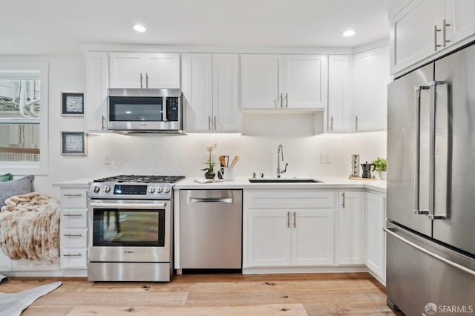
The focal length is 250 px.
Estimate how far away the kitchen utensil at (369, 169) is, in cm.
282.8
